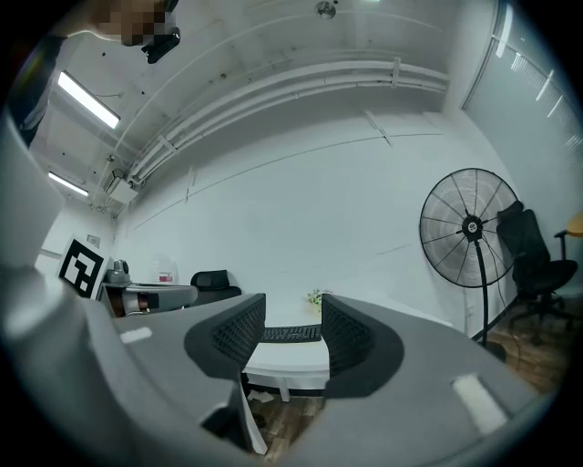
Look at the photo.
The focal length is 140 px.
Q: Let me know how far beyond the spot at pixel column 227, row 281 the spot at pixel column 207, row 214 sits along the viewing direction.
A: 0.36 m.
Q: Along the viewing direction, how far away is the spot at pixel column 295, row 114?
A: 1.55 m.
Q: Estimate the camera's range to the spot at pixel column 312, row 156.
A: 1.26 m.
Q: What's the camera depth reading for the spot at pixel column 181, row 160?
A: 2.04 m.
Q: Do you think the spot at pixel column 223, row 128 or the spot at pixel column 208, row 222 is closer to the camera?
A: The spot at pixel column 208, row 222.
Q: Report the point-to-point distance between the spot at pixel column 207, row 214 and the spot at pixel column 312, row 156.
A: 1.31 m.
